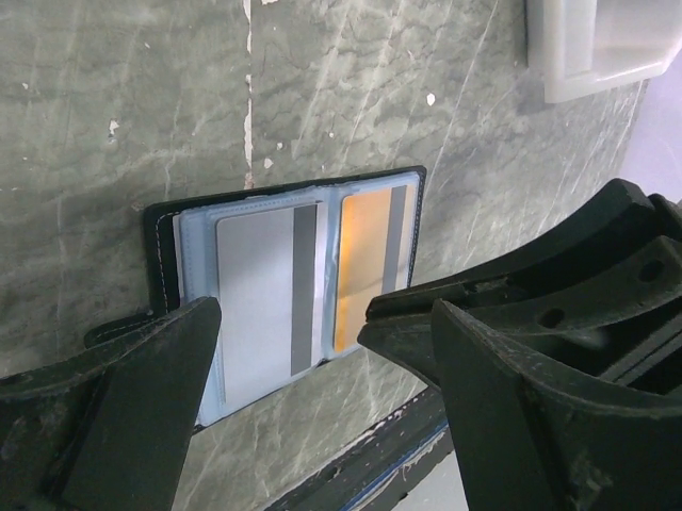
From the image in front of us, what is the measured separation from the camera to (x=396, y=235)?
0.228 m

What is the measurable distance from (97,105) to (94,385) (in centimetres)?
8.6

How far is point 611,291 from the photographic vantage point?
13.3cm

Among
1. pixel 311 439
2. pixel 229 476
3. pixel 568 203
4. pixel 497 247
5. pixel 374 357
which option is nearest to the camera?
pixel 229 476

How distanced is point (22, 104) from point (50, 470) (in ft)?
0.314

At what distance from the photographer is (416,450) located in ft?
1.190

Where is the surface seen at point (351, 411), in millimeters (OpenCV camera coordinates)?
(7, 101, 275)

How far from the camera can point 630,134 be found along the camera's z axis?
0.552 m

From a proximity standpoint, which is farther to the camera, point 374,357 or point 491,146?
point 491,146

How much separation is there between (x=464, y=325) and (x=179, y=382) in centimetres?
8.1

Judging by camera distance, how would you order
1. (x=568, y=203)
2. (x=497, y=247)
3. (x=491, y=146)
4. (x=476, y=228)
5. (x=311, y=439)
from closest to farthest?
(x=311, y=439) → (x=491, y=146) → (x=476, y=228) → (x=497, y=247) → (x=568, y=203)

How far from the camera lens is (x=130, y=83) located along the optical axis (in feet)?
0.413

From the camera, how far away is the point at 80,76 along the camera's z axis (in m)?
0.117

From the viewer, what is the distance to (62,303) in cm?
13.2

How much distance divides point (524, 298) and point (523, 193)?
21.7 centimetres

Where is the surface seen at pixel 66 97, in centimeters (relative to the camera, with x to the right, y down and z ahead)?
(-7.7, -4.5, 11.6)

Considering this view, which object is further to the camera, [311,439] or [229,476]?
[311,439]

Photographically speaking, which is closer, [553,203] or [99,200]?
[99,200]

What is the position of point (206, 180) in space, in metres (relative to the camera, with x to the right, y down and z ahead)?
(-0.049, -0.029, 0.153)

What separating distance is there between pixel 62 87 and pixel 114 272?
58 millimetres

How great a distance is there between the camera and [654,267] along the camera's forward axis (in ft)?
0.409

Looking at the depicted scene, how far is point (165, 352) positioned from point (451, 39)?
0.704ft

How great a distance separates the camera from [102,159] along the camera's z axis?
127 mm
